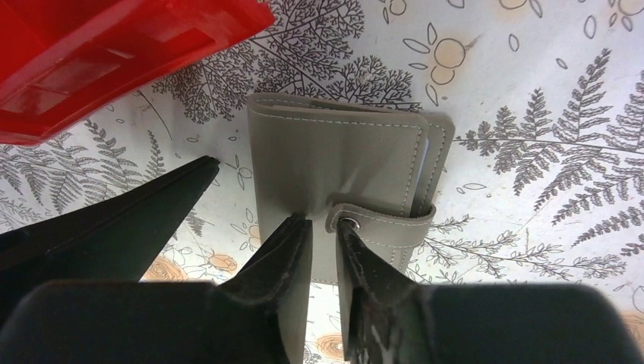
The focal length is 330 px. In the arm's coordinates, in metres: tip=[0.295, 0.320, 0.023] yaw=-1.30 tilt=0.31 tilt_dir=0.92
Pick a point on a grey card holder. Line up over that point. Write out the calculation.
Grey card holder: at (334, 155)
Going straight down, the gripper lands at: (327, 210)
Gap right in the image ≈ 0.003 m
Gap up in the image ≈ 0.029 m
Image right, in the arm's axes = (cos(yaw), sin(yaw)) = (cos(-1.30), sin(-1.30)) = (0.267, -0.964)
Image up, in the arm's axes = (-sin(yaw), cos(yaw)) = (0.964, 0.267)
Move = gap right * image right + gap up * image up = 0.003 * (0.267, -0.964) + 0.029 * (0.964, 0.267) = (0.029, 0.005) m
New position = tip + move = (0.295, 0.320) + (0.029, 0.005) = (0.324, 0.325) m
Distance to move = sqrt(0.029^2 + 0.005^2) = 0.029 m
Lined up before the move (within 0.02 m)? 0.029 >= 0.02, so no
